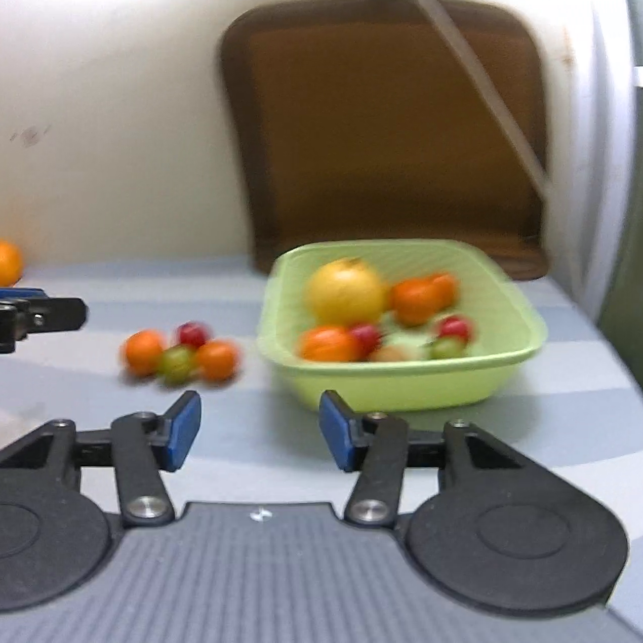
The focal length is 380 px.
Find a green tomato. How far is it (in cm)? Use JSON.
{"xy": [175, 361], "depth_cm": 25.6}
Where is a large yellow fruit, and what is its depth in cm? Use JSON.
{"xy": [346, 294], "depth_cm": 25.4}
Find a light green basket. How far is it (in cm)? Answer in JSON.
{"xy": [514, 339], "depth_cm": 20.0}
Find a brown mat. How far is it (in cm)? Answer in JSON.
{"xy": [388, 125], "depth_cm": 30.3}
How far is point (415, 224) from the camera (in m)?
0.347
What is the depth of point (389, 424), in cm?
9.3
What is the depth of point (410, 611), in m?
0.038
